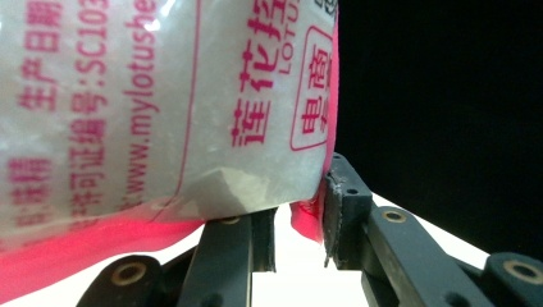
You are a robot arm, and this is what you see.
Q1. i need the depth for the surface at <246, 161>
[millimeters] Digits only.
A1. 64

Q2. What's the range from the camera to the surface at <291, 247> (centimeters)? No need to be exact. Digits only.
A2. 21

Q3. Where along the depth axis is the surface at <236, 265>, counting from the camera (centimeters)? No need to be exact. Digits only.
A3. 6

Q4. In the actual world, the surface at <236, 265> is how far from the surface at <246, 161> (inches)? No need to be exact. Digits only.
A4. 1

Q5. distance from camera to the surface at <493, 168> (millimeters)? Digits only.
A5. 304

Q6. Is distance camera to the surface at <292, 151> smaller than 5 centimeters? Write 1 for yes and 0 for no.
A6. 0

